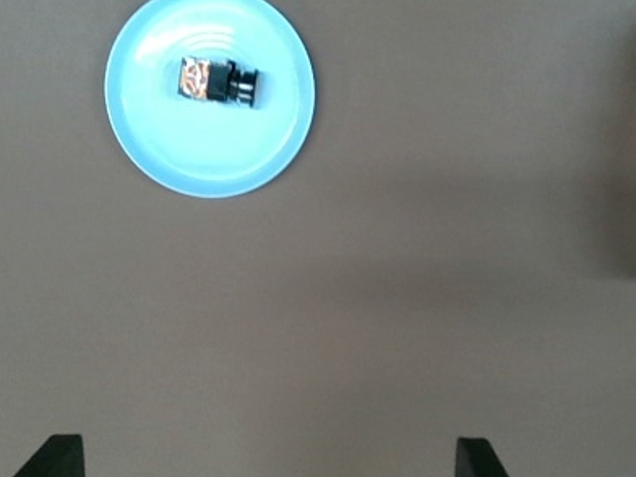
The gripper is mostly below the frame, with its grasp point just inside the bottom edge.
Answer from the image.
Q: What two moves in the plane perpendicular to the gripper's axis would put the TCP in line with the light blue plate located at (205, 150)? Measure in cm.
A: Left: 8.7 cm; up: 10.3 cm.
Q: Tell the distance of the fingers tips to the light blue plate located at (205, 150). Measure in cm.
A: 44.9 cm.
